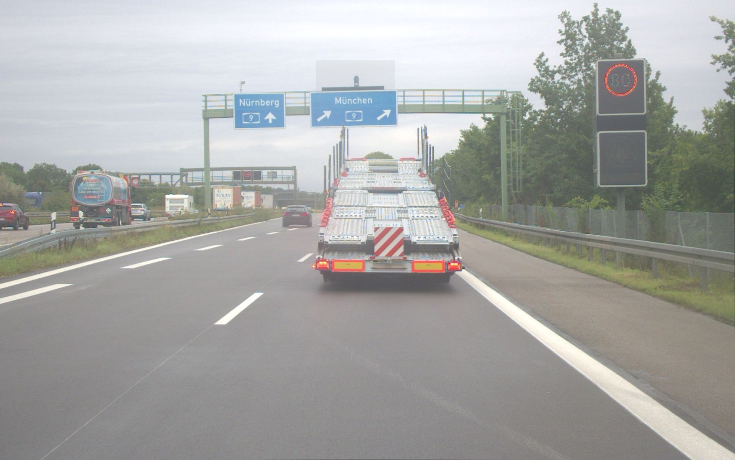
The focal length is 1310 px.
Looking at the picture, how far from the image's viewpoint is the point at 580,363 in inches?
508

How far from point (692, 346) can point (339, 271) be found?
324 inches

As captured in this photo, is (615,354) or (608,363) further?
(615,354)

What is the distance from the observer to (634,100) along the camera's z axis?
37665 millimetres

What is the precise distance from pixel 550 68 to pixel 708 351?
55.8 m

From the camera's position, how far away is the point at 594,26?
68.8m

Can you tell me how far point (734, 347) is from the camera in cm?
1475

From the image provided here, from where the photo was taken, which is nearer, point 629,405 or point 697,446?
point 697,446

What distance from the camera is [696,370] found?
1254 centimetres

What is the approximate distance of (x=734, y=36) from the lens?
49.8m

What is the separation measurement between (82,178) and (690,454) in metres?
70.4

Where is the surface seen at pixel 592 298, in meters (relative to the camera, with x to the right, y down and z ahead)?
(3.82, 1.22, 22.05)

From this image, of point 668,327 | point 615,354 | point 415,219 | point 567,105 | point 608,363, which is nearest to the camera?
point 608,363

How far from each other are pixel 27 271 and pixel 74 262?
186 inches

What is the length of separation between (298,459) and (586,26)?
63.0 m

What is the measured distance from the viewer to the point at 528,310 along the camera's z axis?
19.2m

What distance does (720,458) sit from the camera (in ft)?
26.5

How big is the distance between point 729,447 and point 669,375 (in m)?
3.68

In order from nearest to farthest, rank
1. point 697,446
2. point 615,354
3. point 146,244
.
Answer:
point 697,446, point 615,354, point 146,244

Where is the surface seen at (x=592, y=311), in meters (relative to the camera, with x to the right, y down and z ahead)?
(3.32, 1.25, 19.17)

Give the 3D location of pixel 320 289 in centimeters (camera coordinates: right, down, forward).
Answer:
(-78, 113, 2320)

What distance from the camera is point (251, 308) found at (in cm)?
1912

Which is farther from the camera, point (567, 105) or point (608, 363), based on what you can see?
point (567, 105)
